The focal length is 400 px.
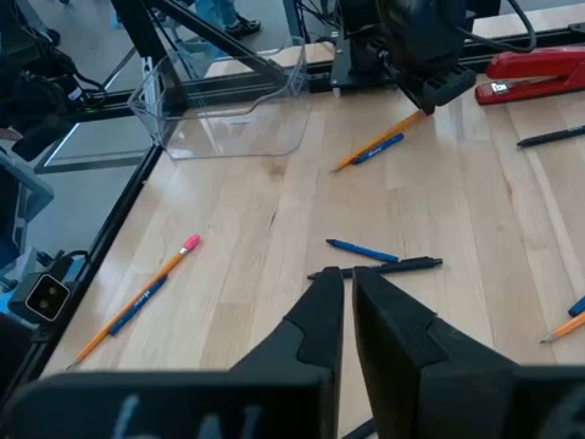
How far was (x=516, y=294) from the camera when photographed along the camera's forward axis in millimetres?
370

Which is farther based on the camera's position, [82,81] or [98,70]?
[98,70]

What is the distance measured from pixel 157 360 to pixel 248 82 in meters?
0.505

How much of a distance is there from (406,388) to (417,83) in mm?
509

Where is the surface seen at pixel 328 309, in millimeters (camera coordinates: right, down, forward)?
(7, 18, 78)

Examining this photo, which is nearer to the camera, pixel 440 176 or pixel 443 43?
pixel 443 43

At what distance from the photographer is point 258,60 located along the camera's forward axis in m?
0.672

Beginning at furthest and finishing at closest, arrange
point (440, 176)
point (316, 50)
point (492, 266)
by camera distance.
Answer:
1. point (316, 50)
2. point (440, 176)
3. point (492, 266)

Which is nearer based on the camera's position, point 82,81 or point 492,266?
point 492,266

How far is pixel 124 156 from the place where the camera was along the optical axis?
7.655 feet

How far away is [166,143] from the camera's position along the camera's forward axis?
2.268 feet

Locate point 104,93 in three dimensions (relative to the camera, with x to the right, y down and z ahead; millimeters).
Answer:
(-393, -264, 850)

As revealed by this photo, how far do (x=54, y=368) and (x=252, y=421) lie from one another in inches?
20.18

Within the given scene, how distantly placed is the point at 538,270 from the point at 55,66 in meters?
0.848

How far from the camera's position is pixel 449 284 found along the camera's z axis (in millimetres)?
395

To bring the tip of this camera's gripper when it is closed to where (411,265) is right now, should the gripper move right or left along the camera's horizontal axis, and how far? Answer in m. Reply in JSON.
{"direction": "right", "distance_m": 0.109}

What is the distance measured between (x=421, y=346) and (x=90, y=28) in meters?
4.713

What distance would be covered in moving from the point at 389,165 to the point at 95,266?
0.417 meters

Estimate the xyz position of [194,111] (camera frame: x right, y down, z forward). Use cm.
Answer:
(-18.1, -20.1, 74.9)

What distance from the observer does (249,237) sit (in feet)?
1.664

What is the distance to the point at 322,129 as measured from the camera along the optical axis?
61.9 cm

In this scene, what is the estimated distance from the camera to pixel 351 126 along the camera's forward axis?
1.994 feet

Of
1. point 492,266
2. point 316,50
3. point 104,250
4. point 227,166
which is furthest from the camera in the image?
point 316,50

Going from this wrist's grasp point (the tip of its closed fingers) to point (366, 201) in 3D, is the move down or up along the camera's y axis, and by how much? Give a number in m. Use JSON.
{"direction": "up", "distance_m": 0.041}

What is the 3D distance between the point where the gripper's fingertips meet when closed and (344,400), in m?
0.282

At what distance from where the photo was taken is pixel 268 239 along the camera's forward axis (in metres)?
0.498

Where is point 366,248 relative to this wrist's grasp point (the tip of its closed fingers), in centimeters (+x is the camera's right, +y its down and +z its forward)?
(6.8, 1.5, 34.3)
